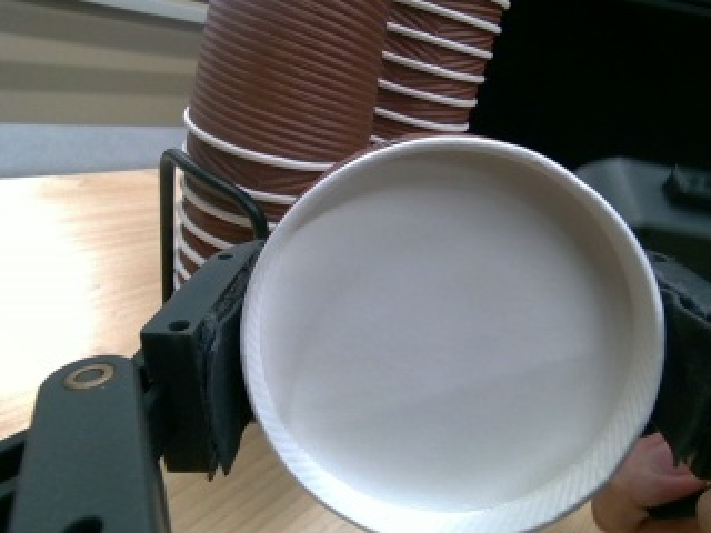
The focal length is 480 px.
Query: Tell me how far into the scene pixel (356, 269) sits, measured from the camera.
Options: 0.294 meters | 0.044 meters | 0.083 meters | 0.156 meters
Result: 0.083 meters
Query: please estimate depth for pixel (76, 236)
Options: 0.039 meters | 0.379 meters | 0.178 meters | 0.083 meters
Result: 0.379 meters
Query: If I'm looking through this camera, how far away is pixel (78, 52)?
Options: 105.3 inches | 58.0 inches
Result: 58.0 inches
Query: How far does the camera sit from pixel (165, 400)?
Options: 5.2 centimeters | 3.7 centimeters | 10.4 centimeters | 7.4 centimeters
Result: 7.4 centimeters
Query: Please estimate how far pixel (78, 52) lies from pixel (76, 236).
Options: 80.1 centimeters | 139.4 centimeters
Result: 139.4 centimeters
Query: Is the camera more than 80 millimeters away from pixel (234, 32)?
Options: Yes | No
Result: Yes
